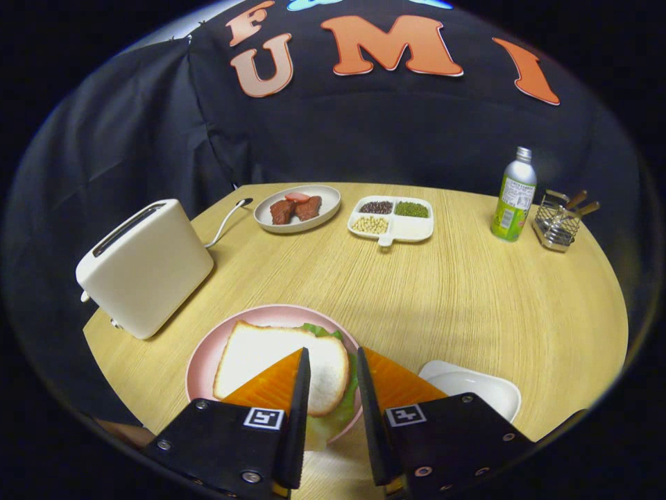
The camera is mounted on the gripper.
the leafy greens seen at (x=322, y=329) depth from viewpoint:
22.7 cm
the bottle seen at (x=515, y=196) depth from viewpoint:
26.2 cm
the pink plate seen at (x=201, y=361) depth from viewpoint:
20.0 cm
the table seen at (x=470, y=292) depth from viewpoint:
26.6 cm
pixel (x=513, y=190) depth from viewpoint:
26.0 cm
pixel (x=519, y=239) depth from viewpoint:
32.1 cm
